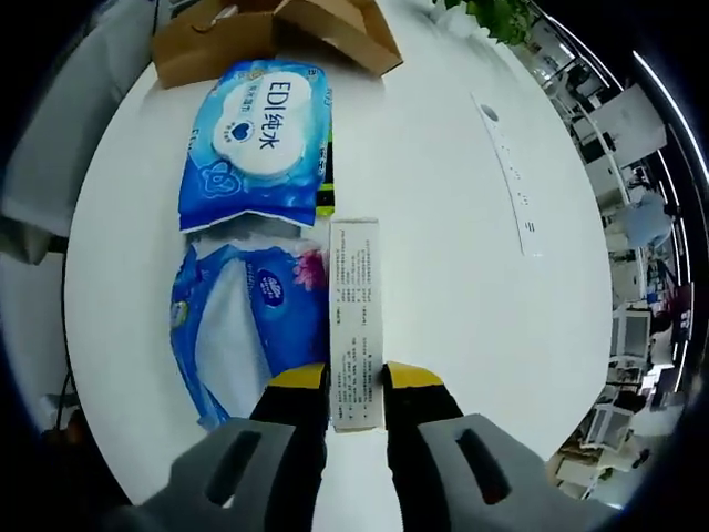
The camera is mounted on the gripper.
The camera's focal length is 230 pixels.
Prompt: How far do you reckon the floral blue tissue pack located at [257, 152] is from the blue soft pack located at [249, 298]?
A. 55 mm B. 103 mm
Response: B

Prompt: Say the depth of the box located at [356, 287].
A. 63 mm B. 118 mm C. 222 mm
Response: B

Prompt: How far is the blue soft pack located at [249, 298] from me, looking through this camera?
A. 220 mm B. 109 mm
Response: B

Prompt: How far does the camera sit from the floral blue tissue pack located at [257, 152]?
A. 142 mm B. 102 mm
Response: A

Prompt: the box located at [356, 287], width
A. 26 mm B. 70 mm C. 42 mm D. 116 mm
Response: A

